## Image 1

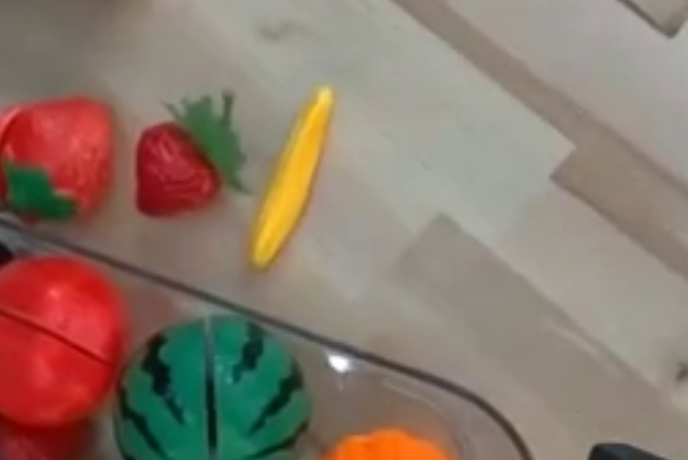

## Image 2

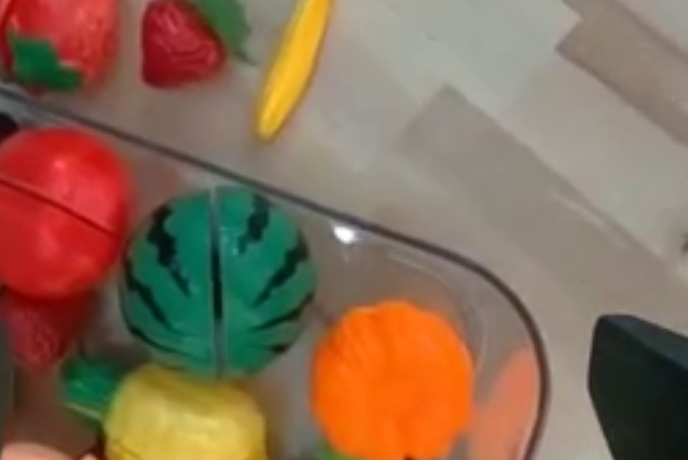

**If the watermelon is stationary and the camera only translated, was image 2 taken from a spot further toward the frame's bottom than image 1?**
yes

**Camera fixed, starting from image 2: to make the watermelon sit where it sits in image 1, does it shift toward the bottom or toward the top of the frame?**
toward the bottom

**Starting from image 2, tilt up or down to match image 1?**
up

